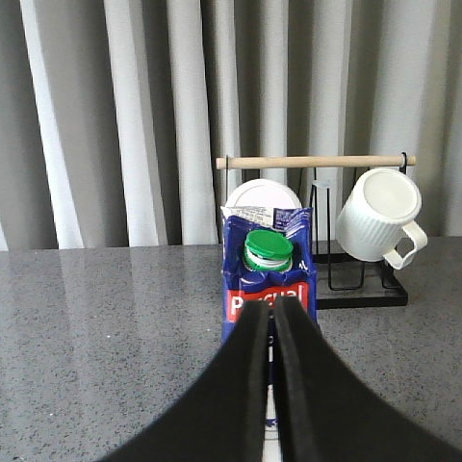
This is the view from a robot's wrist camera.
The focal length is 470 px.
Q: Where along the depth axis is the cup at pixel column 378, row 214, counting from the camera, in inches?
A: It's 20.4 inches away.
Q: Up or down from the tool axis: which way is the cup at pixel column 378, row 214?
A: Move the gripper down.
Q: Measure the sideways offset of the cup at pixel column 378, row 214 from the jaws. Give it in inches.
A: For the cup at pixel column 378, row 214: 4.4 inches right.
